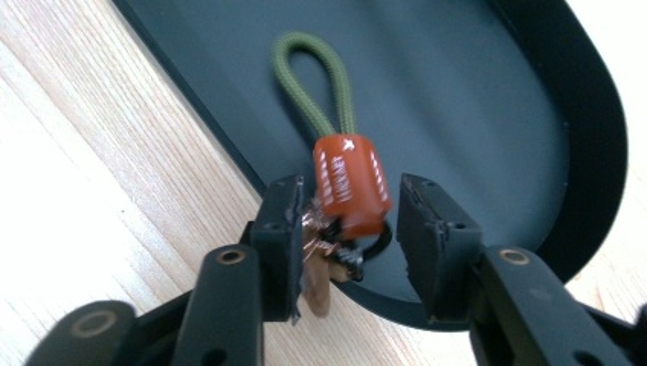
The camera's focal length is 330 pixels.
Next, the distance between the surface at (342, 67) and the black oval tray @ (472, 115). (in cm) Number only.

7.1

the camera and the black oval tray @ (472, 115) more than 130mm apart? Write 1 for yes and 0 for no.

1

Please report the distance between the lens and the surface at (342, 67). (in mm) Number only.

161

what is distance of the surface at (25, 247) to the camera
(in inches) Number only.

6.1

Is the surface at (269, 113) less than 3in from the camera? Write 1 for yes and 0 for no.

0

